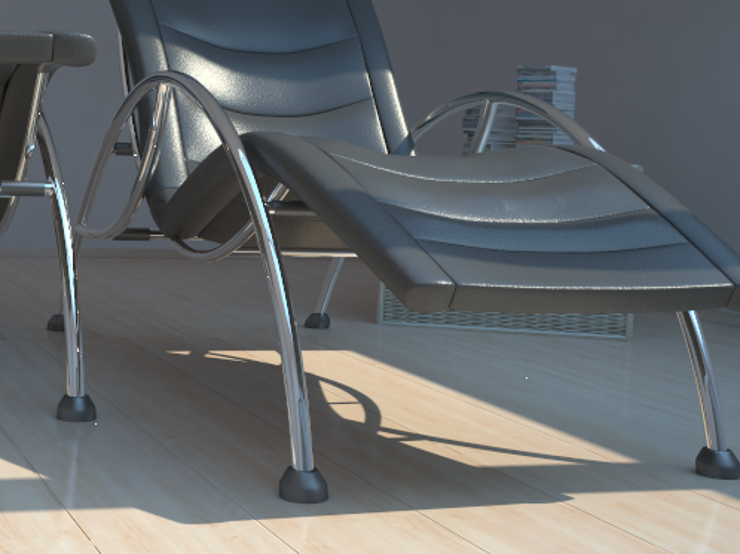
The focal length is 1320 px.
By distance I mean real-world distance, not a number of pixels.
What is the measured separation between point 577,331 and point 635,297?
6.45 ft

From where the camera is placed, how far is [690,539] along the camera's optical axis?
191cm

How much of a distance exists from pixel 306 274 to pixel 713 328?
176 centimetres

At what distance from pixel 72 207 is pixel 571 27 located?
2.22 metres

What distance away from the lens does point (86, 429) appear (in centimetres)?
235

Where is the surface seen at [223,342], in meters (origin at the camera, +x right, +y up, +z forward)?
(-0.39, -0.17, 3.48)

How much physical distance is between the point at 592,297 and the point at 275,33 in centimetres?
158

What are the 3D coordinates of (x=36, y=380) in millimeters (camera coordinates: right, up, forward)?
(-715, -224, 2780)

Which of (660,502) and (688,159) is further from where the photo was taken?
(688,159)

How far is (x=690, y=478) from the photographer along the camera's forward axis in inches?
89.7

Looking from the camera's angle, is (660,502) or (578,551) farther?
(660,502)

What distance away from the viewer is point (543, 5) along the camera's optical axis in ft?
17.8

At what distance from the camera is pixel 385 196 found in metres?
2.09

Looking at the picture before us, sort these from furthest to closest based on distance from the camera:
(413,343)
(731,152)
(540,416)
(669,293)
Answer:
(731,152) → (413,343) → (540,416) → (669,293)

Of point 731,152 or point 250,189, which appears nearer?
point 250,189

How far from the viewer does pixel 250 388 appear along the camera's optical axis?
9.33 ft

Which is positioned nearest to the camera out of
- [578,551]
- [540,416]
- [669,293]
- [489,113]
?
[578,551]

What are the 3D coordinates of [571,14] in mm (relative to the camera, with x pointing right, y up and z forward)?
(783, 1032, 5253)

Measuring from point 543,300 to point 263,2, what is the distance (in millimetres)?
1670

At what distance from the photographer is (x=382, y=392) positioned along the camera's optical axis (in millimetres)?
2889

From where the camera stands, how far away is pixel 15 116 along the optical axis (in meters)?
2.65

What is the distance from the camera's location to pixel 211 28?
322 centimetres

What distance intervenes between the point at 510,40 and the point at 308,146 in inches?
142
